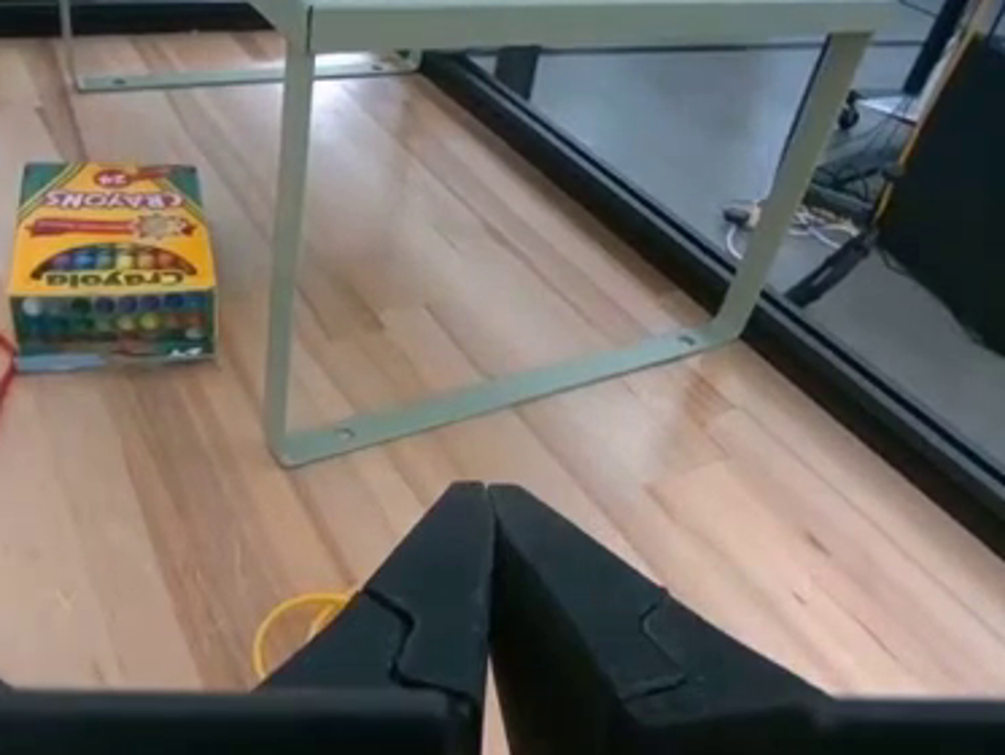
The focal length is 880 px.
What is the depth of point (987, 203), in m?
2.018
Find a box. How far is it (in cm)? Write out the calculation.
Pixel: (114, 297)
Edge pixels: (13, 269), (212, 256)
Apparent span = √((212 − 13)² + (269 − 256)²) = 199 px
Real span ≈ 7.2 cm
Distance from the camera = focal length × real span / apparent span = 880 × 7.2 / 199 = 31.8 cm
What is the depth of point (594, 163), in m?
0.486
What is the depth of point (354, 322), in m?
0.369
